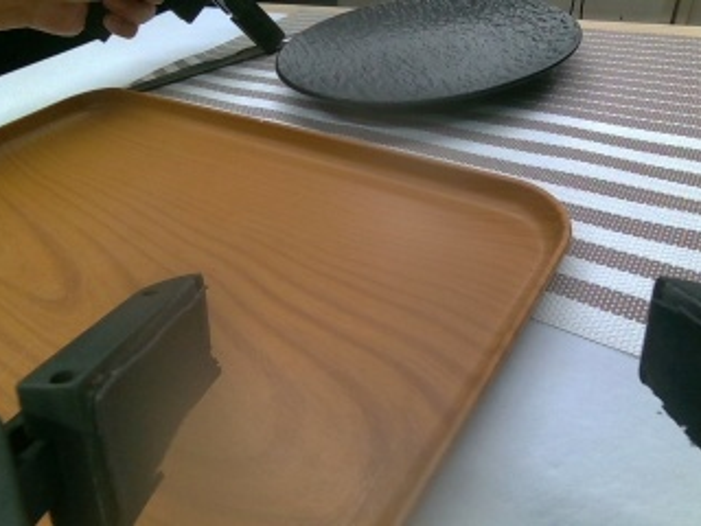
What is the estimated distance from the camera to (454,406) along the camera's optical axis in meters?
0.141

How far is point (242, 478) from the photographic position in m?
0.136

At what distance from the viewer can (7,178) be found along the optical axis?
12.04 inches

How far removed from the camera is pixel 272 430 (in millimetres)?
146

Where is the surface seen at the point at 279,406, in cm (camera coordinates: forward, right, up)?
(15.2, -2.2, -4.5)

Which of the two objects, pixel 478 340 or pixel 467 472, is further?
pixel 478 340

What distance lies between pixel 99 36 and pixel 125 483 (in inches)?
15.85

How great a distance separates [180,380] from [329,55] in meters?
0.318

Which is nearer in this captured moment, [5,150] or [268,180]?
[268,180]

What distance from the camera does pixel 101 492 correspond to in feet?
0.212

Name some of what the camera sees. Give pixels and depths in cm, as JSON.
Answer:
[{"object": "placemat", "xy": [671, 143], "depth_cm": 22.6}, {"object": "dark plate", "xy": [432, 49], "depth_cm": 34.0}]

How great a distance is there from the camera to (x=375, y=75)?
32.0 cm

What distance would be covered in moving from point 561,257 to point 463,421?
75mm

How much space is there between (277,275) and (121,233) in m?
0.093

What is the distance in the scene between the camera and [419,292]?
0.177 meters

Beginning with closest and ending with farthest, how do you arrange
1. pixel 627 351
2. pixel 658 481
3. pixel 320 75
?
pixel 658 481 → pixel 627 351 → pixel 320 75

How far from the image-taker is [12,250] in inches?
9.55

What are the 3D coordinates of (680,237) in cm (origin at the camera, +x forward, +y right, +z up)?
(17.9, 13.0, 1.0)
